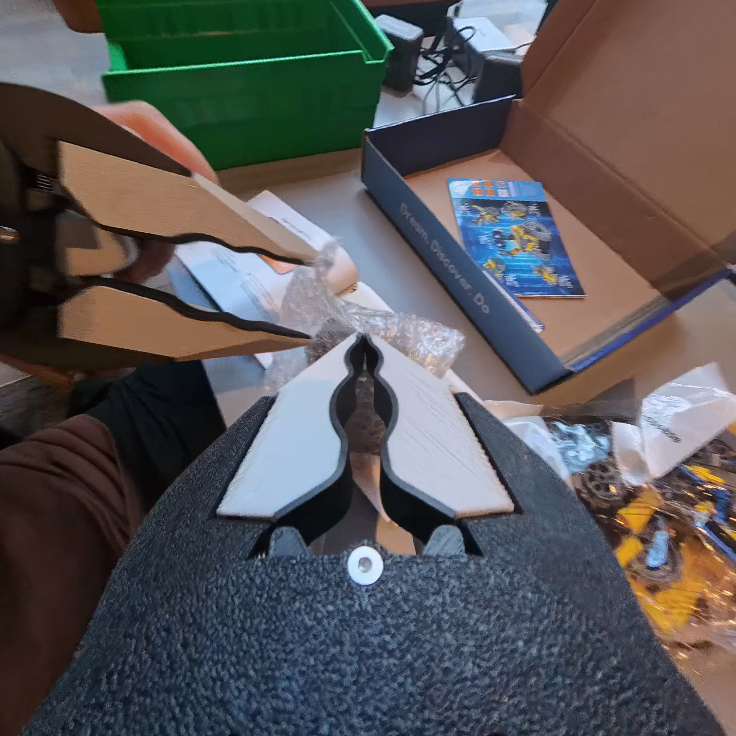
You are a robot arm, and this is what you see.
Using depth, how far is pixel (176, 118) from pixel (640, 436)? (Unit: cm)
50 cm.
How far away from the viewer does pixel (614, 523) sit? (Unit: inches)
8 in.
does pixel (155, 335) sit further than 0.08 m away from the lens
Yep.
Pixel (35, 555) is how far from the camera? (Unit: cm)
22 cm.
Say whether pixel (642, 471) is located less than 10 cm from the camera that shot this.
Nope.
